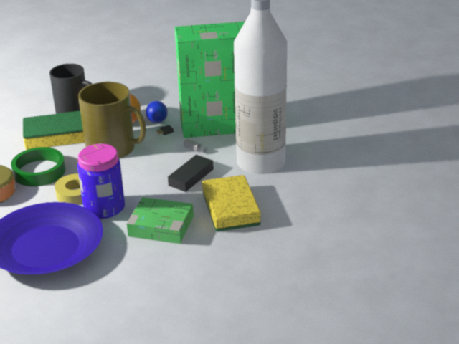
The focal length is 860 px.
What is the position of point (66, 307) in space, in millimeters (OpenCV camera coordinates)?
(-235, 195, 1235)

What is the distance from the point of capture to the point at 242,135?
1.485 m

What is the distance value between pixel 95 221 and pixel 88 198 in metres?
0.043

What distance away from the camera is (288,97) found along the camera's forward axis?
5.710 feet

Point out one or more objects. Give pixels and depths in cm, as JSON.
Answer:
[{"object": "block", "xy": [190, 173], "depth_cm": 148.4}, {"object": "sponge", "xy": [231, 203], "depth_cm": 139.5}]

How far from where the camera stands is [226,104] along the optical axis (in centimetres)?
159.0

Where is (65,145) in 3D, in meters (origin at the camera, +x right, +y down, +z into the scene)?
(-0.306, -0.049, 1.605)

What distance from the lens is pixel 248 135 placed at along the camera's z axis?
147.5 centimetres

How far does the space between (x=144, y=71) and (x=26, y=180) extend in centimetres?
46.4

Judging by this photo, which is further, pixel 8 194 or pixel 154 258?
pixel 8 194

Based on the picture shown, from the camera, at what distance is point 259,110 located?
1.440 meters

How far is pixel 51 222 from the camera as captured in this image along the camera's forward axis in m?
1.395

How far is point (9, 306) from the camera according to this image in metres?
1.240

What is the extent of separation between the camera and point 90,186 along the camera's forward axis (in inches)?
54.01

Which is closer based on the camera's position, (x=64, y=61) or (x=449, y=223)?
(x=449, y=223)

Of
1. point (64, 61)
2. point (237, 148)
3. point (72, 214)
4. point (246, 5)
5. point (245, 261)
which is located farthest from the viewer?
point (246, 5)

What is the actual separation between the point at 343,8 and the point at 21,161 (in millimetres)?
951

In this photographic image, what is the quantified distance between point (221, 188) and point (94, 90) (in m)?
0.325
